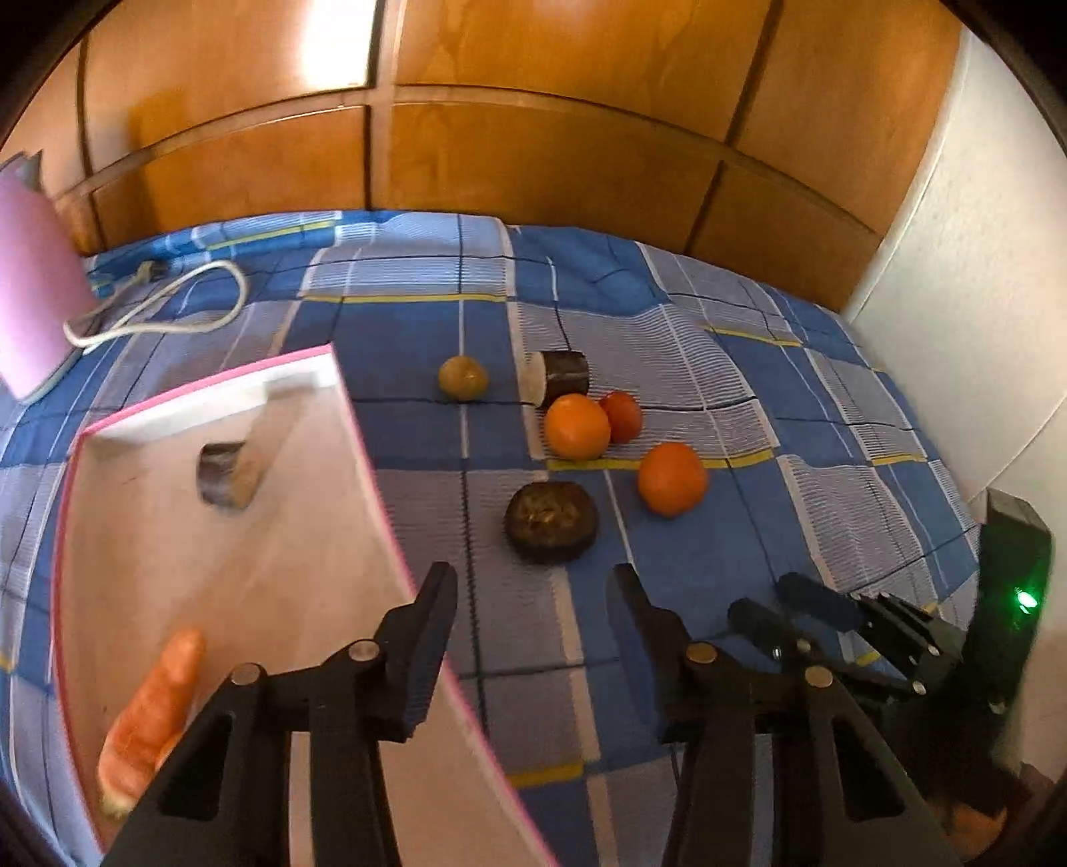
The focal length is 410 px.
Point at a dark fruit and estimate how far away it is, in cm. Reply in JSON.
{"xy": [551, 522], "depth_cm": 18.0}
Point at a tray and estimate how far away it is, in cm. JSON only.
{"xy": [300, 500], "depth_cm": 17.8}
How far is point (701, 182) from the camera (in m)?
0.370
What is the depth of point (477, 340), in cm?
27.7
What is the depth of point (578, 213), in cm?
39.7
